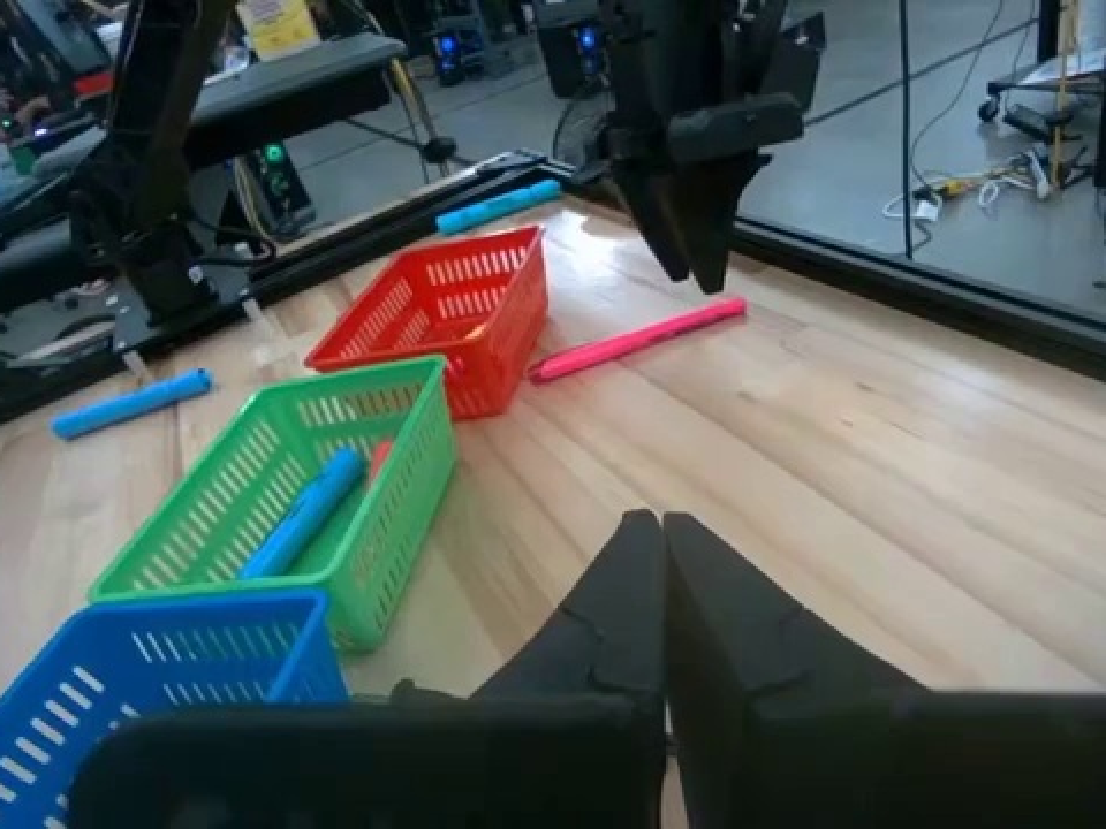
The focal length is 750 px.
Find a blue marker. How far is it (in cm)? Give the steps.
Location: (187, 388)
Opposite edges: (53, 430), (211, 378)
Span in the image = sqrt((211 - 53)^2 + (430 - 378)^2) = 166 px
Actual span ≈ 12.4 cm
Distance from the camera = focal length * actual span / span in the image = 750 * 12.4 / 166 = 56.0 cm
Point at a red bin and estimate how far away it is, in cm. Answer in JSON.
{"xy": [452, 302], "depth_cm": 53.5}
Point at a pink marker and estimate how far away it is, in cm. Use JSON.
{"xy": [572, 360], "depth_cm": 44.3}
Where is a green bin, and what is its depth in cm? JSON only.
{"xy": [360, 406], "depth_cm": 40.1}
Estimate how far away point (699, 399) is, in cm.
39.1
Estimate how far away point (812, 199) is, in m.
2.78
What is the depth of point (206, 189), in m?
0.96
